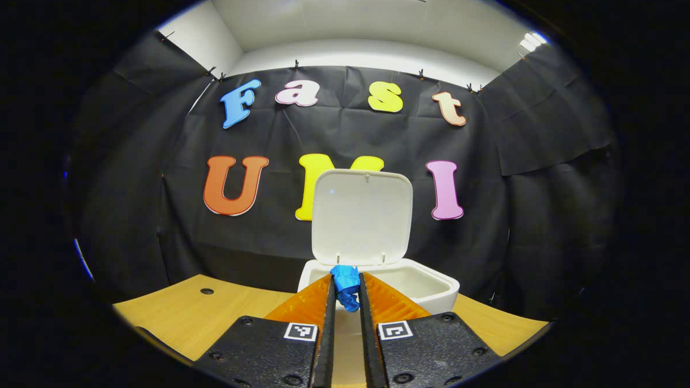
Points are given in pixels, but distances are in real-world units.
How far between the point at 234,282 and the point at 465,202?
109.7 cm

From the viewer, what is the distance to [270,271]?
62.3 centimetres

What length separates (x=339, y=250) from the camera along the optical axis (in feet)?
1.112

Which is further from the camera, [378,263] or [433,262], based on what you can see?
[433,262]

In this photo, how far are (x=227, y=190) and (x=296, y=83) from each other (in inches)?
28.99

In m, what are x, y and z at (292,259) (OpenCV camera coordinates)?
(-0.204, 0.284, 0.653)

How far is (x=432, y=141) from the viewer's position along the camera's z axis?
0.838 metres

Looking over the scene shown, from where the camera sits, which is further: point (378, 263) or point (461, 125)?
point (461, 125)

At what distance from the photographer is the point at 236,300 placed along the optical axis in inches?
17.70

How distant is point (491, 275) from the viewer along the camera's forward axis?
0.594m

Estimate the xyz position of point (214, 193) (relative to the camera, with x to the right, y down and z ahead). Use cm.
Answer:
(-57.9, -0.4, 67.1)

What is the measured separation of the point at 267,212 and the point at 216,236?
26.3 cm

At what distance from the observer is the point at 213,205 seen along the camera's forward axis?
2.152 ft

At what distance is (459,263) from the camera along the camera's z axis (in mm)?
666

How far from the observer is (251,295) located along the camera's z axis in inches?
20.38

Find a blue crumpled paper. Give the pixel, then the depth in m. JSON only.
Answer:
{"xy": [345, 288], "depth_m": 0.123}

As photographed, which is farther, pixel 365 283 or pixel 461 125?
pixel 461 125

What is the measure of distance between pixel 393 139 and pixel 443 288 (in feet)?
2.653
